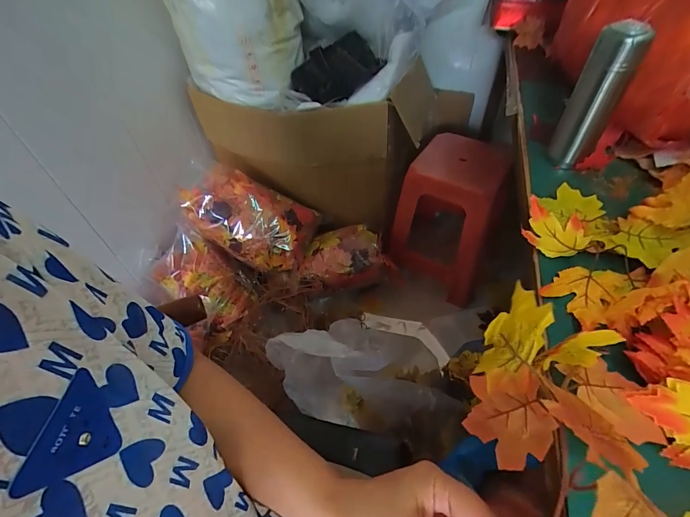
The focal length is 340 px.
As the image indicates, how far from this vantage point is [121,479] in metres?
0.194

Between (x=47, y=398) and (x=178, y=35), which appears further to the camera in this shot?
(x=178, y=35)

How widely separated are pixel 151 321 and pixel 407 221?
1007 millimetres

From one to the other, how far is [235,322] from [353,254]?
448 millimetres

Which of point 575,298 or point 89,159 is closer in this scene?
point 575,298

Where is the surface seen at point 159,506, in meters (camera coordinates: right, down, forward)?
(-0.115, 0.153, 0.208)

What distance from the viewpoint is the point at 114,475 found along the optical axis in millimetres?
192

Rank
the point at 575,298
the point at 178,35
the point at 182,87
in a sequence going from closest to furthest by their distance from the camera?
the point at 575,298 → the point at 178,35 → the point at 182,87

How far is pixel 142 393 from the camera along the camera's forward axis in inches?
8.81

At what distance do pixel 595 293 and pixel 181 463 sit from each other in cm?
45.1

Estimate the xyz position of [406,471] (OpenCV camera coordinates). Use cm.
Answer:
(4.4, 15.5, 24.4)

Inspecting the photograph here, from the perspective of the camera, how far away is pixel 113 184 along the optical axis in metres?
1.125

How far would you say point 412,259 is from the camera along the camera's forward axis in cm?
127.0

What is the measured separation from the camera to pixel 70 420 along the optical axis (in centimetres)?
17.8

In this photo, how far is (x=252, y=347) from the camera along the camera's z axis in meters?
0.975

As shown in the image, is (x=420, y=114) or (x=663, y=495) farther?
(x=420, y=114)

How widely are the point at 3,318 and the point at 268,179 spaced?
1.051m

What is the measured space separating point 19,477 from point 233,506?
0.508ft

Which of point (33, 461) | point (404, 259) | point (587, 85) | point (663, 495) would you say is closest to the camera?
point (33, 461)

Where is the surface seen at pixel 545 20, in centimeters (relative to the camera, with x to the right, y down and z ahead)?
(52.4, -62.2, 87.8)

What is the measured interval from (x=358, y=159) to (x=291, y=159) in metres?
0.216

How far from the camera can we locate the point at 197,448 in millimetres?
239

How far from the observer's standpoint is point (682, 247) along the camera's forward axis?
1.299 feet
